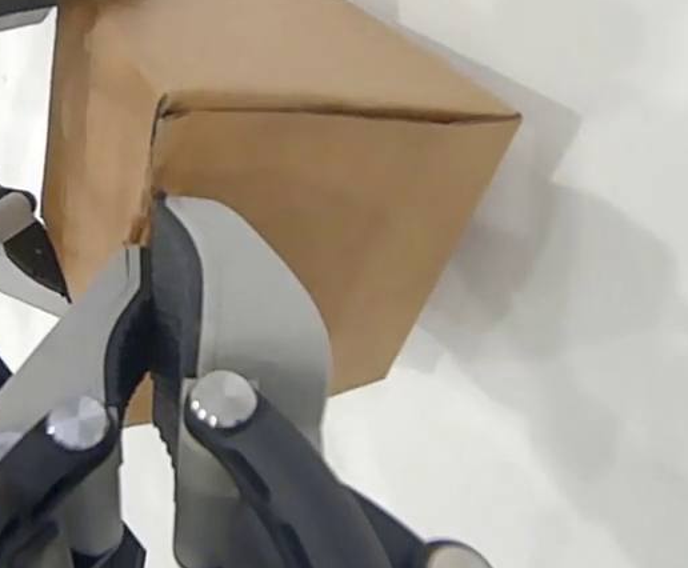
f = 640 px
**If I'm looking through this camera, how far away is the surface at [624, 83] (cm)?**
14.9

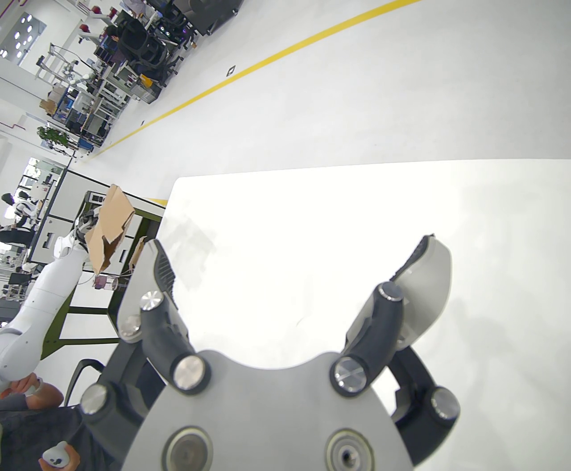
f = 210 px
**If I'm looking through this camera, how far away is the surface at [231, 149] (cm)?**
185.6

